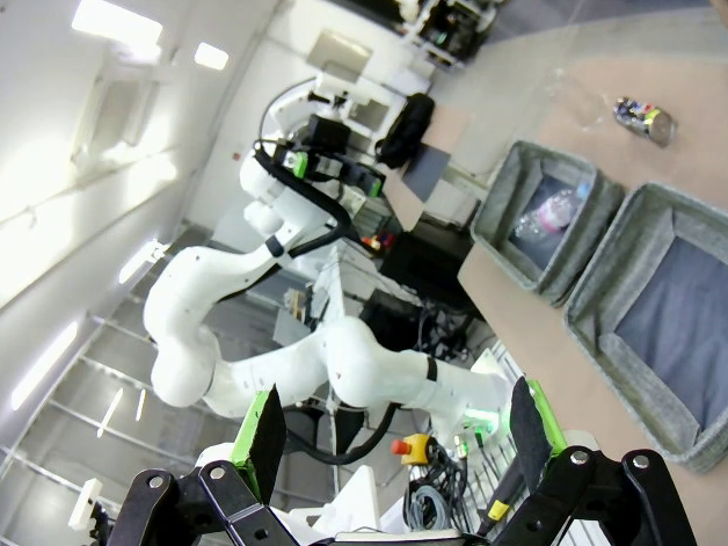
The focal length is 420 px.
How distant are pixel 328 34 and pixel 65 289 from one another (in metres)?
4.381

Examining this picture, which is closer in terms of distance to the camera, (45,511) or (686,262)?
(686,262)

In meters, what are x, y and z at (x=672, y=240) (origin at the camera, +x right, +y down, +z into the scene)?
(0.397, -0.044, 0.440)

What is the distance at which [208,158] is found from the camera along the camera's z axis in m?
5.421

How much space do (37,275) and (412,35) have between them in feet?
13.431

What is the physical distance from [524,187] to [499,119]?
234.5 centimetres

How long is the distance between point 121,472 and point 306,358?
2.677 m

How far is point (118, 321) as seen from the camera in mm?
3614

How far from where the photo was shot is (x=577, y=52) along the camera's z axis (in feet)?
7.011

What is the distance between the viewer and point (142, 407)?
3.025 meters

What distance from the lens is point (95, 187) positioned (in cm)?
250.3

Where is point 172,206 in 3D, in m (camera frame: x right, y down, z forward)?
(-2.349, -0.815, 4.779)

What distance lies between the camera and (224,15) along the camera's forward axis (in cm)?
340.8

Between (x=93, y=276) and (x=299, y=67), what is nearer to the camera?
(x=93, y=276)

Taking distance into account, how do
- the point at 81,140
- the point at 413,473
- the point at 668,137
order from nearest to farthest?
the point at 668,137
the point at 413,473
the point at 81,140

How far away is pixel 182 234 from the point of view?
218.45 inches

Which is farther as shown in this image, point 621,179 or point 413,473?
point 413,473

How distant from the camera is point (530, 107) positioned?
2480 millimetres

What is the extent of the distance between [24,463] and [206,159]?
4.460 metres

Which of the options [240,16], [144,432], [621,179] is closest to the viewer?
[621,179]

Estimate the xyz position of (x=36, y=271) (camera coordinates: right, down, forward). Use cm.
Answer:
(-200.5, -1.7, 203.6)

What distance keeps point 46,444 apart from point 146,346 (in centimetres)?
145.6

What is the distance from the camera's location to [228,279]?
0.722 meters
